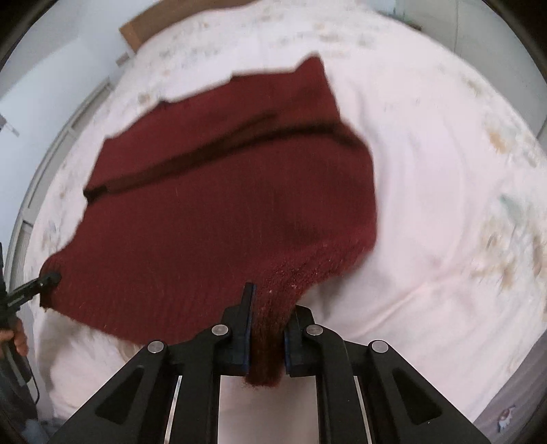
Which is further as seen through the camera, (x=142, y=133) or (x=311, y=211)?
(x=142, y=133)

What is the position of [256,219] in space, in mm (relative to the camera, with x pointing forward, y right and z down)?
(197, -13, -13)

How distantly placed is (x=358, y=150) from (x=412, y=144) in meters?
0.078

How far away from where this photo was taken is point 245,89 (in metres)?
0.287

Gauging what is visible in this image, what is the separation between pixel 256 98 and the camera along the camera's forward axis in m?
0.264

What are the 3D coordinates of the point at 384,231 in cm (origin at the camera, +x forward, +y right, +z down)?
(17.1, 10.3, -0.1)

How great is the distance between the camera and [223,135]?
0.250 metres

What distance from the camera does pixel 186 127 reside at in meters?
0.284

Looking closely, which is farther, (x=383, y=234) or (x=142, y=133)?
(x=142, y=133)

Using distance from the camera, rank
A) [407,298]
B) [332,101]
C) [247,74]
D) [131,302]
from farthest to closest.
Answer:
[247,74] > [332,101] > [131,302] > [407,298]

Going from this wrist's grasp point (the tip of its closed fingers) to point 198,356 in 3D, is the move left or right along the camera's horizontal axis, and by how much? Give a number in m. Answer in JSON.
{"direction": "left", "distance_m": 0.026}

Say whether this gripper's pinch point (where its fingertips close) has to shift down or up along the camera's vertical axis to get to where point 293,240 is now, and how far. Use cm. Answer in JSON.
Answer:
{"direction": "up", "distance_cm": 3.0}

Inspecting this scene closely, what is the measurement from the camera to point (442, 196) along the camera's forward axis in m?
0.163

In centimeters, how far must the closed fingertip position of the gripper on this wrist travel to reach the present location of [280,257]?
5.0

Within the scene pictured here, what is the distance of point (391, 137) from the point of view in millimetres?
203

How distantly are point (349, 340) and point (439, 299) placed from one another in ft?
0.293

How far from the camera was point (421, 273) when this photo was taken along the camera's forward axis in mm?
147

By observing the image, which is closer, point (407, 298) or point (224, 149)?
point (407, 298)

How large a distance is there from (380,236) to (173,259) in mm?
204

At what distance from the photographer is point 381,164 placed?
7.65 inches

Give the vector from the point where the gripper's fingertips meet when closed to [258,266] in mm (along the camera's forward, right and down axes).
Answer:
(48, -11, -8)

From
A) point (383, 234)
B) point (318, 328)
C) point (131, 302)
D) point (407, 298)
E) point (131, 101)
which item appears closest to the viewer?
point (318, 328)

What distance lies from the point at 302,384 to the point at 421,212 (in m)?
0.190

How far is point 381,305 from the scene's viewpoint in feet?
0.494

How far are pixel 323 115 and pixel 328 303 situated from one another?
0.202 meters

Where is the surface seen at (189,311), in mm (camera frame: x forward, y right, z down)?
(177, -75, 74)

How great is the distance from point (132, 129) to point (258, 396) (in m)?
0.512
